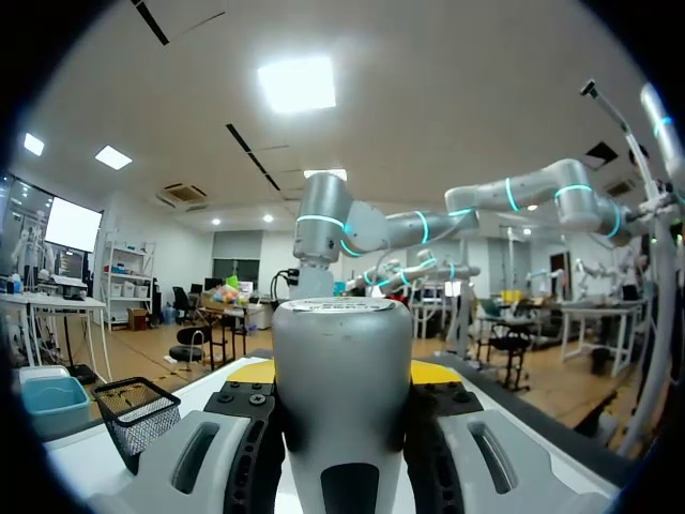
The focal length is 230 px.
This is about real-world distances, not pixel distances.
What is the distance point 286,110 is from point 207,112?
0.87 metres

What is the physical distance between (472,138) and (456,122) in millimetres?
353

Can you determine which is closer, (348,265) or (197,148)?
(197,148)

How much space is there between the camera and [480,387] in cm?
39.2

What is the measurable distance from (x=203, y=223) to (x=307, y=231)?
211.58 inches

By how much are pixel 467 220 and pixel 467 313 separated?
1633 millimetres

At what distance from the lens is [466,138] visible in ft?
6.61

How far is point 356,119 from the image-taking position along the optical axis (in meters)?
1.95

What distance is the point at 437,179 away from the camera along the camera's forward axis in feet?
9.91

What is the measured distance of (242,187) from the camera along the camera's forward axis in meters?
3.35

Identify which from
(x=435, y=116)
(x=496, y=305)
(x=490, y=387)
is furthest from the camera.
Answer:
(x=496, y=305)

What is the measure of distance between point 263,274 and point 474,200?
4.99 m

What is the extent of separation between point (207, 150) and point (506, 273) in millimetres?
5777

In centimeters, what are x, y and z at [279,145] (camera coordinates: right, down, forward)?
(-80.8, -142.7, 234.6)

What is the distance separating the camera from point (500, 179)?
2.68m

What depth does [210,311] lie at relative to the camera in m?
1.82

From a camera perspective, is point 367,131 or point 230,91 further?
point 367,131

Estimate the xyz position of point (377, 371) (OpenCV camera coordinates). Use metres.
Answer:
(0.009, 0.034, 0.066)

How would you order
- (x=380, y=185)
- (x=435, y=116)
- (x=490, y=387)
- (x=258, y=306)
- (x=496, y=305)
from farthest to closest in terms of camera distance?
(x=380, y=185)
(x=258, y=306)
(x=496, y=305)
(x=435, y=116)
(x=490, y=387)

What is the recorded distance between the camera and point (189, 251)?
4.53 meters

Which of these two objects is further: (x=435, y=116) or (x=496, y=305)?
(x=496, y=305)

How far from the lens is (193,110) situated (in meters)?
1.48

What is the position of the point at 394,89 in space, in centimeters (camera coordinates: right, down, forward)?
(40.5, -152.6, 150.5)
